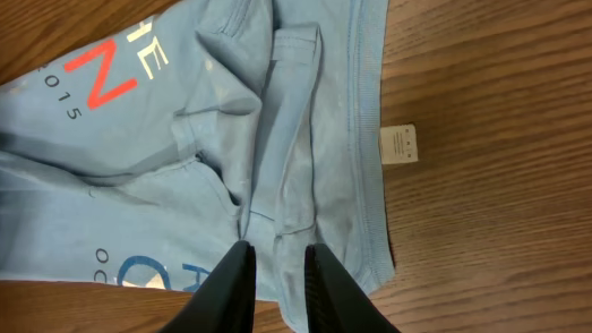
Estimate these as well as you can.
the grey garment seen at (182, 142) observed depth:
11.1 inches
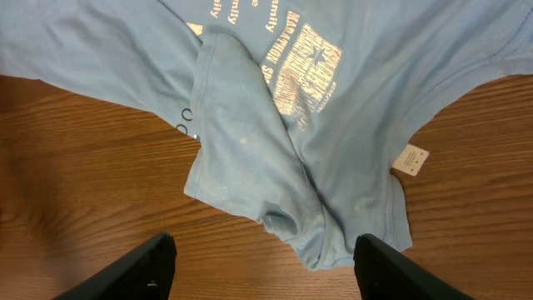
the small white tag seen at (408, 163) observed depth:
10.1 inches
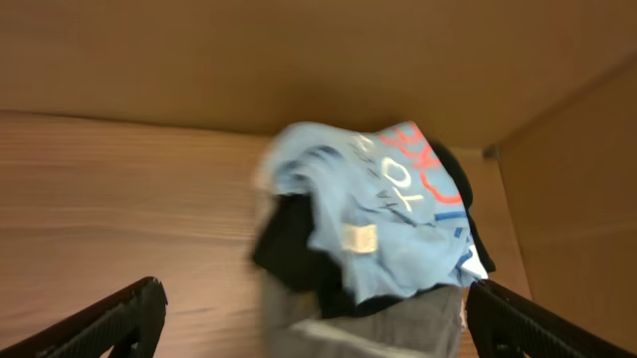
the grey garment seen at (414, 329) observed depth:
14.7 inches
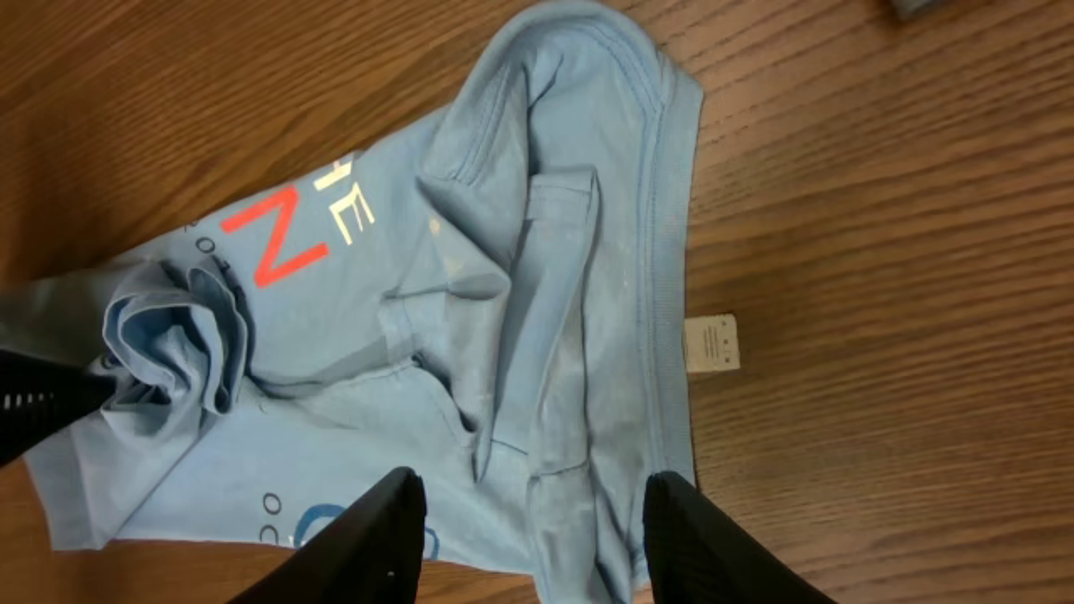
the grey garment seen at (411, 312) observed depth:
11.0 inches
